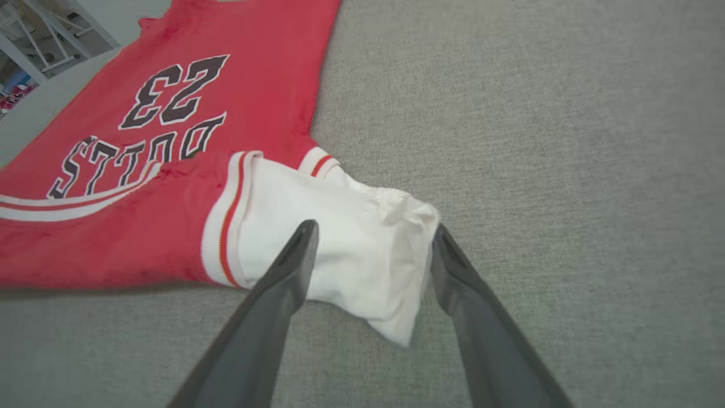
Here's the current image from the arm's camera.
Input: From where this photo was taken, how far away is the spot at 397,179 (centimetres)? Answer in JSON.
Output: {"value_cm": 14.9}
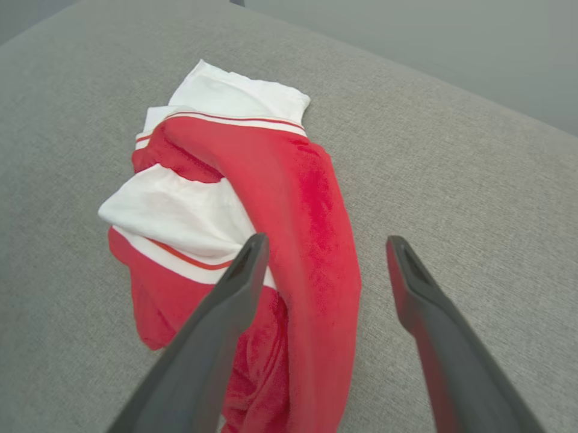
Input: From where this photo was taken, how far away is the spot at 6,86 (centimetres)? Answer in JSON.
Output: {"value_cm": 34.9}
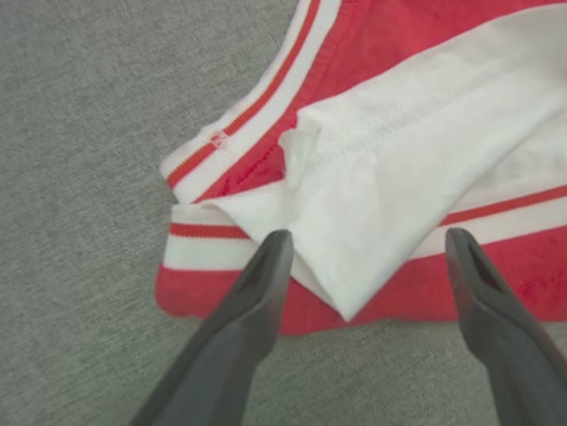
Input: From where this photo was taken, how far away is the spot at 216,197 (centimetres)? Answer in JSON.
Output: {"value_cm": 12.4}
